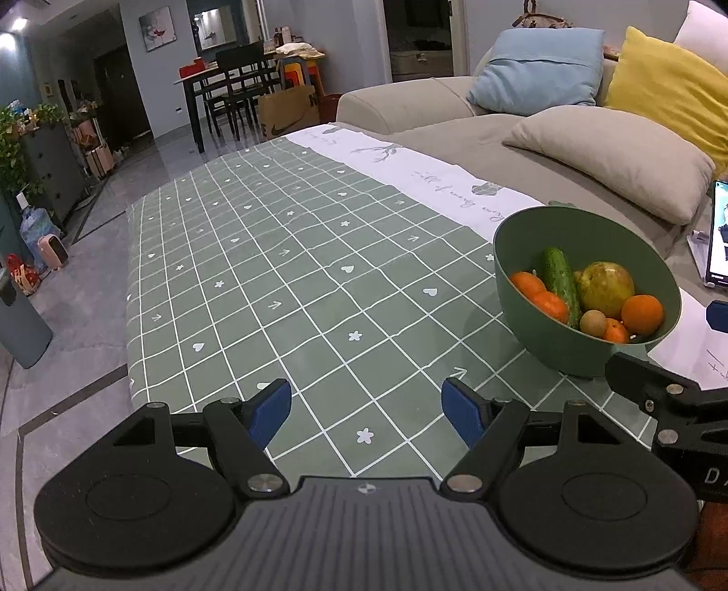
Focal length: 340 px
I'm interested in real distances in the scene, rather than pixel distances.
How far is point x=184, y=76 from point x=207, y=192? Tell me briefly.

Roughly 2551 mm in a straight line.

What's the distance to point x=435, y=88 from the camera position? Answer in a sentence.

The camera is 939 mm from point x=435, y=88.

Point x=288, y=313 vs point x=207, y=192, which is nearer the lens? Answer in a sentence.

Point x=288, y=313 is nearer.

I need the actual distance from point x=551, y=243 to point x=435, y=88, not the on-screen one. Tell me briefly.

Straight line: 884 mm.

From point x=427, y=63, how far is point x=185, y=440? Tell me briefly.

Around 3822 mm.

